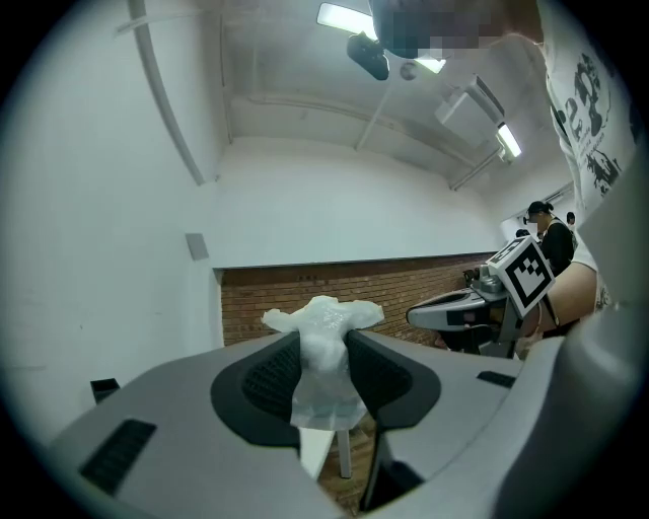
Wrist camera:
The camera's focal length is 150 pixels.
What's the length of the vector from the wad seen at (x=321, y=350) to the spot at (x=195, y=335), in metres? 1.54 m
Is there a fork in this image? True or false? false
